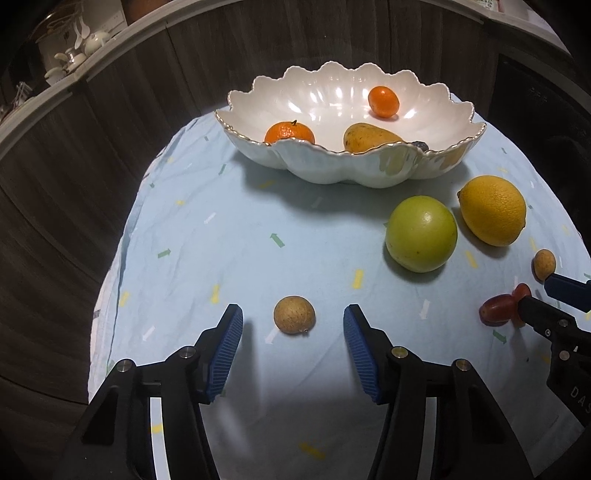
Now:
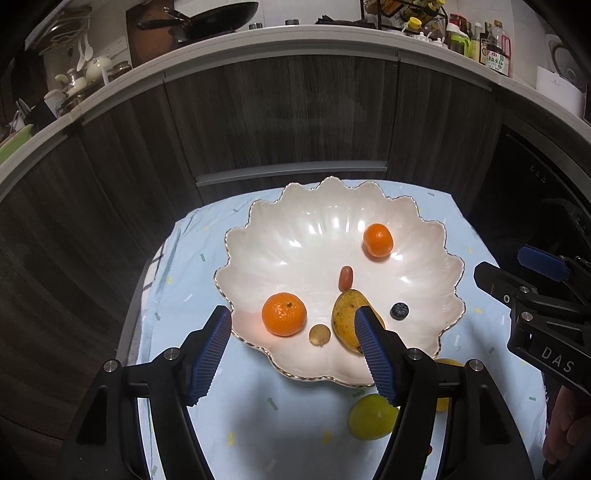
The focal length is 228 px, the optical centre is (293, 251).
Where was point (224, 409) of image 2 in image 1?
[211, 256]
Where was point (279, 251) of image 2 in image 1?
[284, 116]
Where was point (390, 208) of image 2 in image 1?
[392, 78]
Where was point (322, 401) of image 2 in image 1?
[344, 231]
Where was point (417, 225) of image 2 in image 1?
[420, 90]
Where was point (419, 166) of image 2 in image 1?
hidden
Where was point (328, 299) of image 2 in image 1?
[338, 142]
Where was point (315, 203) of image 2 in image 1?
[317, 81]
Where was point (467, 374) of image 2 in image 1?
on the gripper
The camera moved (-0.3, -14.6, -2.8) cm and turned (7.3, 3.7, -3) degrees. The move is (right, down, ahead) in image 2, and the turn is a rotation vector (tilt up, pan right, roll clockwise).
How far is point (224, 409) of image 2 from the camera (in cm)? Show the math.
Match in image 1: (211, 256)
Lens distortion: too large to triangulate
Depth ≈ 19.2 cm
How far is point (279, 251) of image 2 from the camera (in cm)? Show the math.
Match in image 1: (284, 116)
Lens distortion: too large to triangulate
Depth ≈ 31.4 cm
